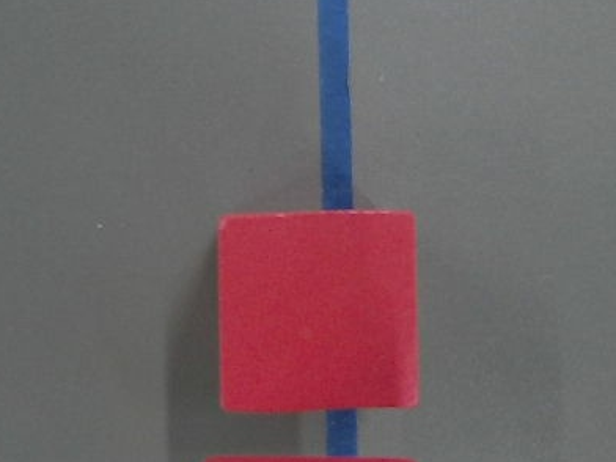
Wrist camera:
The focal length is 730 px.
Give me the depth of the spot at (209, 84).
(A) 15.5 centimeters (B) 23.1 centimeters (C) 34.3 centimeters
B
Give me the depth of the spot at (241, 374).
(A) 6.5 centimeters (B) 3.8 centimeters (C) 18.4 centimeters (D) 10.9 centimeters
C
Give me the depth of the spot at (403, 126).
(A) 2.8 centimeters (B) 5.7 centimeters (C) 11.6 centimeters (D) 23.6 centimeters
D
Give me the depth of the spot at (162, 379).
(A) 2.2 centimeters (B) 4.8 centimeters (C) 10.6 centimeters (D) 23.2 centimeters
D
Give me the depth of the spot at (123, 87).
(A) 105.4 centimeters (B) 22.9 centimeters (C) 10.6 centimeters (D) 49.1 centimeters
B
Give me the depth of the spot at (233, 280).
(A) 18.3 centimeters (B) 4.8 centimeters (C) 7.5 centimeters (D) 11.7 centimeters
A
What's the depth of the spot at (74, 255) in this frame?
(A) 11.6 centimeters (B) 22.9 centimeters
B
